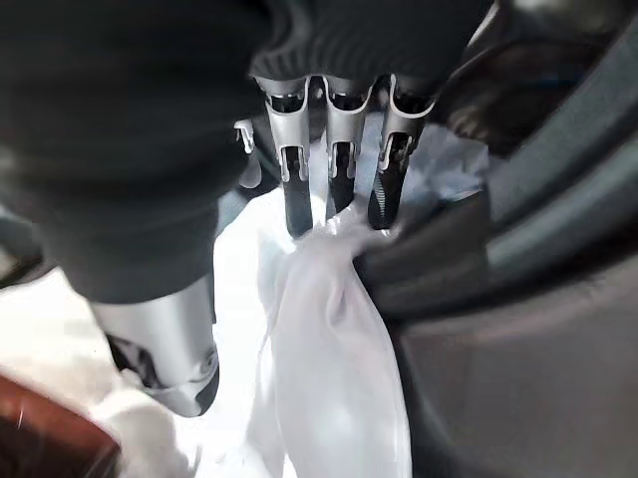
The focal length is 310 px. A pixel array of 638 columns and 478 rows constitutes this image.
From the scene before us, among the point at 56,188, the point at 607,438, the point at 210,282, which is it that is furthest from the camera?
the point at 607,438

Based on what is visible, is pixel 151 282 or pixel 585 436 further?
pixel 585 436

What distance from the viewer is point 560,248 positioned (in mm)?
119

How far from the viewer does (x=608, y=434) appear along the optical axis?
11.1 cm

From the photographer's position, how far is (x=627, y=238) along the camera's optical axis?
4.30 inches

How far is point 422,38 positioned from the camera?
6.3cm

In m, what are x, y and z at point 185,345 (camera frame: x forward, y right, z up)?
(0.085, -0.032, -0.025)

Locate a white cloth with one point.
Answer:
[334, 330]

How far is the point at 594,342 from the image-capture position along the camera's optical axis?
11.7cm

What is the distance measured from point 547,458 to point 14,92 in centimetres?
18.8

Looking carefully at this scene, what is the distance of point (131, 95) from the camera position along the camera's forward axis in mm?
46

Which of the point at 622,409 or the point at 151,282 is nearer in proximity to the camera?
the point at 151,282

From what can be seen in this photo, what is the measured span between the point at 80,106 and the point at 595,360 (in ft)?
0.553

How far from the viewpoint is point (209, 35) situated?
0.047 metres

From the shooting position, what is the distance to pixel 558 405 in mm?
122

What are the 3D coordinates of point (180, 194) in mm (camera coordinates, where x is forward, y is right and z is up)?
(62, -24, 12)

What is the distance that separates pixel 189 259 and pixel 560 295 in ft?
0.459

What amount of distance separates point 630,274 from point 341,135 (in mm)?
115
